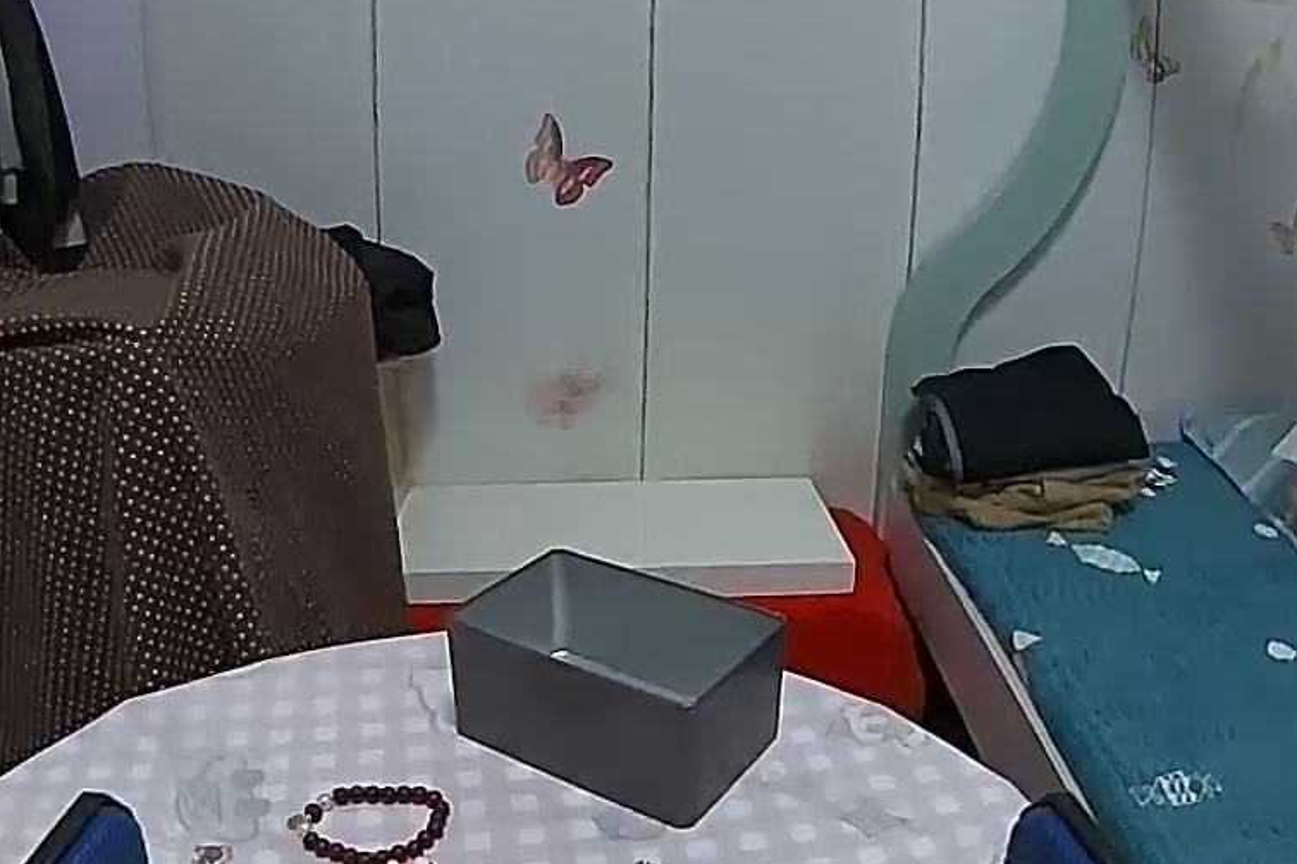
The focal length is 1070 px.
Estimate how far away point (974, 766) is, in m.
0.49
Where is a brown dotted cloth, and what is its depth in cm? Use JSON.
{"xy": [76, 491], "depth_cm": 85.4}
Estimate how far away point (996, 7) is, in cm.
136.6
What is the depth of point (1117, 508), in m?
1.40
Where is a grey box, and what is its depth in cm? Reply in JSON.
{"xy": [630, 685], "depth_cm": 45.8}
